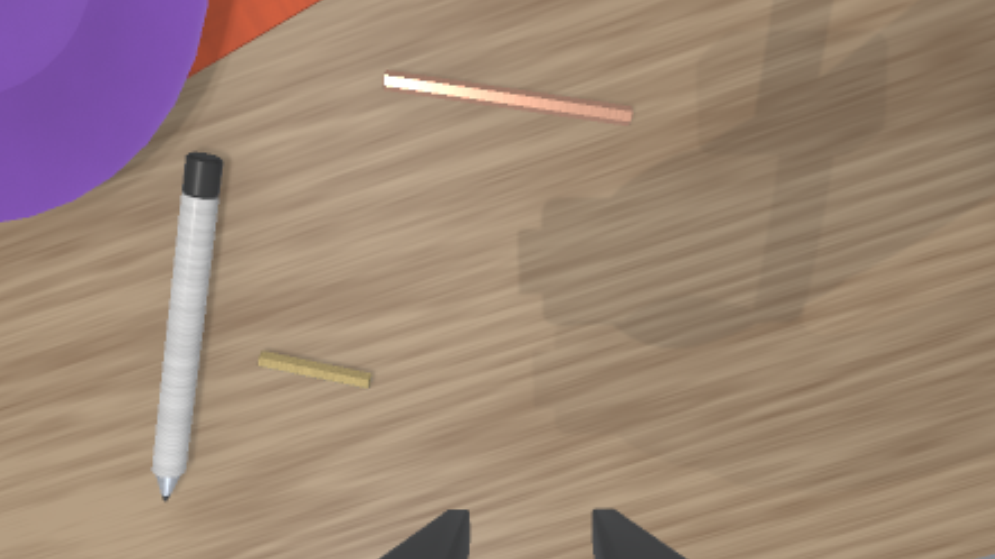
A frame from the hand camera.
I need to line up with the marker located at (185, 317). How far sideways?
left 11.9 centimeters

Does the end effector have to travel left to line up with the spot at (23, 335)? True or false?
true

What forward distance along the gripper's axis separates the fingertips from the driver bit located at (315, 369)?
about 12.0 centimeters

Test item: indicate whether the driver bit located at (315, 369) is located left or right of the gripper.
left

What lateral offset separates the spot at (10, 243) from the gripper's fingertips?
left 18.1 centimeters

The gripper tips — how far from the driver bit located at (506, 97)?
about 14.5 centimeters

